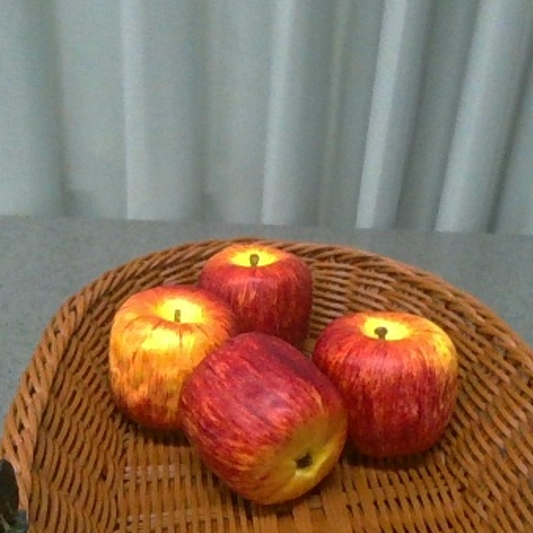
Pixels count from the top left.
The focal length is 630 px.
**How distant is the apples at column 261, row 415 from the gripper fingertips?
1) 4.9 centimeters
2) 8.7 centimeters
3) 2.8 centimeters
4) 15.3 centimeters**
4

